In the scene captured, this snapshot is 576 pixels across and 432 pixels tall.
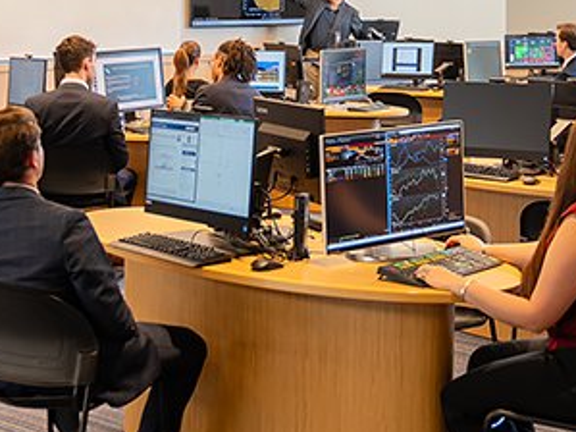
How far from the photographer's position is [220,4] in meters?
12.0

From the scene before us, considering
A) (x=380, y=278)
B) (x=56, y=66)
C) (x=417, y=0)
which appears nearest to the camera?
(x=380, y=278)

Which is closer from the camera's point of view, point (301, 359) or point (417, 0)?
point (301, 359)

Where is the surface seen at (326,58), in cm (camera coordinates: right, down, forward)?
(30, -123, 885)

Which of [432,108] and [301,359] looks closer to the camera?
[301,359]

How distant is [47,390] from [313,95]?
6.39m

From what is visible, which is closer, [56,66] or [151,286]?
[151,286]

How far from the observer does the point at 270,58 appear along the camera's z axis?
8.91 metres

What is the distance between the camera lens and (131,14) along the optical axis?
36.4 feet

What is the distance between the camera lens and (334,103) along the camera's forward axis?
29.4 feet

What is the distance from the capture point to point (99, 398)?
330cm

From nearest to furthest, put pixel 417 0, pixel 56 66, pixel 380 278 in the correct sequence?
1. pixel 380 278
2. pixel 56 66
3. pixel 417 0

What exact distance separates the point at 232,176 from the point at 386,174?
0.51 metres

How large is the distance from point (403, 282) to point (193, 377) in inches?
29.9

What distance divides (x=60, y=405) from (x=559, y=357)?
140 cm

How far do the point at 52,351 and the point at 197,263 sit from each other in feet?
1.95

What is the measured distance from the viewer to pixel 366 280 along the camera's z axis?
11.4ft

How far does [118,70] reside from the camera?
23.7 feet

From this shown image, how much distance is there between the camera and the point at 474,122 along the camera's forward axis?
5.85 m

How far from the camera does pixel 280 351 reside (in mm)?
3657

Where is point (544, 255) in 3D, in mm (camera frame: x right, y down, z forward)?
(713, 107, 3206)

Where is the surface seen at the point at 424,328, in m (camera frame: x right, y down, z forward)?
(0.41, 0.34, 3.48)

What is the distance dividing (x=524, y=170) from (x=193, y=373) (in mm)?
2627
